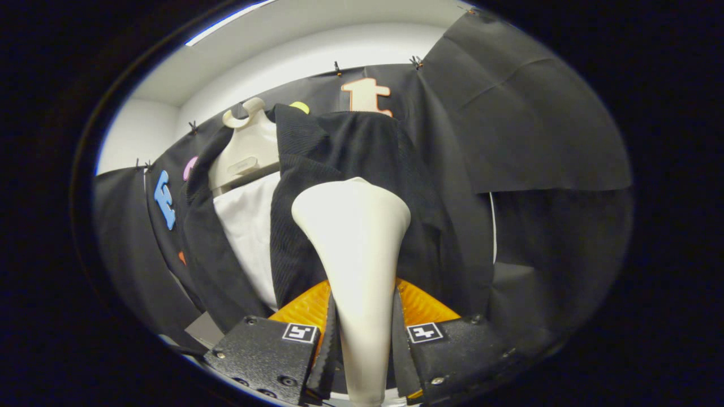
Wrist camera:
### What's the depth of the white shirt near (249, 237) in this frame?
0.170m

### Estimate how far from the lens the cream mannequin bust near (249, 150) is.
0.189m

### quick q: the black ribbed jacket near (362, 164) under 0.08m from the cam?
no

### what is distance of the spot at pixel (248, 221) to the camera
0.171m

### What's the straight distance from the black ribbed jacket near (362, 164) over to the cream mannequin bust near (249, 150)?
0.153m

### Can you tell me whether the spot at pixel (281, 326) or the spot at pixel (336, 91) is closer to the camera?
the spot at pixel (281, 326)

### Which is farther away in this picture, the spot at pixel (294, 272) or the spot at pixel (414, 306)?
the spot at pixel (294, 272)

